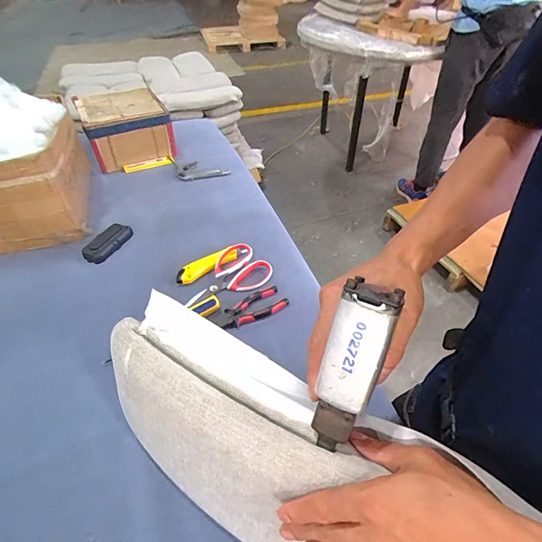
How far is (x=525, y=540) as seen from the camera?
0.20m

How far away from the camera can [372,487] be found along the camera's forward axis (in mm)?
245

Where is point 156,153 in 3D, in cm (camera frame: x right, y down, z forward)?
(-32.5, -33.6, 101.0)

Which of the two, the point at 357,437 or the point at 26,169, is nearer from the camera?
the point at 357,437

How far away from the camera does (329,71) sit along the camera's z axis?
2.37 meters

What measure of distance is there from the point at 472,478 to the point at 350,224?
186.0cm

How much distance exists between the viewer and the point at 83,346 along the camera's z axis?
57.2 cm

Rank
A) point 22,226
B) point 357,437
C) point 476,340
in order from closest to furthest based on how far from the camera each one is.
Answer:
point 357,437 < point 476,340 < point 22,226

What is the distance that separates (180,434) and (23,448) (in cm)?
27.1

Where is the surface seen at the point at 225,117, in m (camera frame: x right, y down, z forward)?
(-0.247, -0.831, 1.910)

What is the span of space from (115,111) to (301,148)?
1.92m

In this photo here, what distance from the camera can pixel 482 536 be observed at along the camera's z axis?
0.20 m

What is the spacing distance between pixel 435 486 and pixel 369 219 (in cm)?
190.5

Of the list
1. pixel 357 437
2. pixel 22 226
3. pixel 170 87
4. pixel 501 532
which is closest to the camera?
pixel 501 532

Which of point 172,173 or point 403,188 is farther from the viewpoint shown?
point 403,188

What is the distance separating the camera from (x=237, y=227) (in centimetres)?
80.5

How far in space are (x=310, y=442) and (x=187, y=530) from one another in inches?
9.15

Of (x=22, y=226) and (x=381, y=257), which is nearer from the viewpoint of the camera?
(x=381, y=257)

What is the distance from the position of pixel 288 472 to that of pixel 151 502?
0.785 ft

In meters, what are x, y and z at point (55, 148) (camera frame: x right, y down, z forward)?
(-0.403, -0.229, 0.662)

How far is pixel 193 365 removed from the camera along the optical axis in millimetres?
334

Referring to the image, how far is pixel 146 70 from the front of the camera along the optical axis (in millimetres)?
2178

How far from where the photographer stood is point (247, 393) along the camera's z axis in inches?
12.20
